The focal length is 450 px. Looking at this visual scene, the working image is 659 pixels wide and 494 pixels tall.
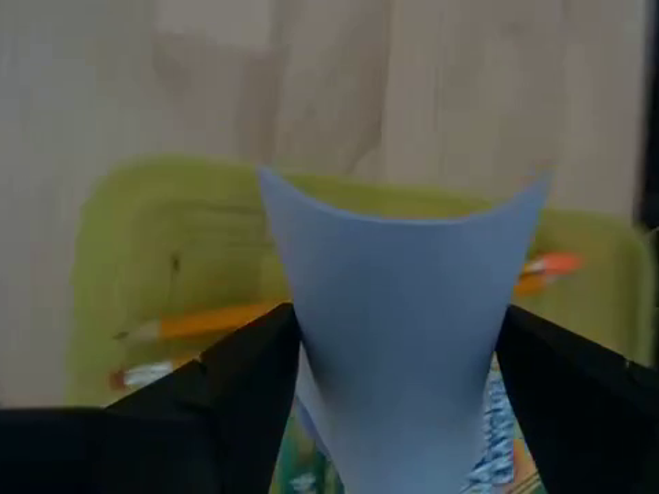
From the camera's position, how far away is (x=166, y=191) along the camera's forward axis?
0.166 metres

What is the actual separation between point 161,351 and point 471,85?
171 millimetres

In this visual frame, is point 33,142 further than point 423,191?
No

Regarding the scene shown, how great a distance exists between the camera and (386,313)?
77 mm

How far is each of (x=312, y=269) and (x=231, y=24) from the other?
5.22 inches

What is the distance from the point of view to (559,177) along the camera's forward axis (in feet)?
0.697

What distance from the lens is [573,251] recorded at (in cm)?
21.3

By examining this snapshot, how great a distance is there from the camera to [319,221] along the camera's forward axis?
7.5 centimetres

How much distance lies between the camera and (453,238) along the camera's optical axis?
7.0 centimetres

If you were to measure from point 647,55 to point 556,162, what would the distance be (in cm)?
8.9

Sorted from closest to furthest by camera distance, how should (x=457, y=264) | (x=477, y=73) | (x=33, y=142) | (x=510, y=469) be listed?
(x=457, y=264), (x=33, y=142), (x=510, y=469), (x=477, y=73)

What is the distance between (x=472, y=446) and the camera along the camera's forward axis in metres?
0.103

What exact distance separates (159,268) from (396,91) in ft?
0.392

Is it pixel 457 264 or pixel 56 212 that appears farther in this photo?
pixel 56 212

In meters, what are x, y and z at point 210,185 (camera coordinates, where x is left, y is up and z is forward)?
(0.044, 0.023, 0.170)

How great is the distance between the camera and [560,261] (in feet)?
0.664

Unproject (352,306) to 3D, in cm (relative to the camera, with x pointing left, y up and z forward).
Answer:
(-0.4, -1.1, 7.9)

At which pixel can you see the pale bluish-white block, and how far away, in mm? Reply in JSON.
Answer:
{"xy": [393, 323], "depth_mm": 78}
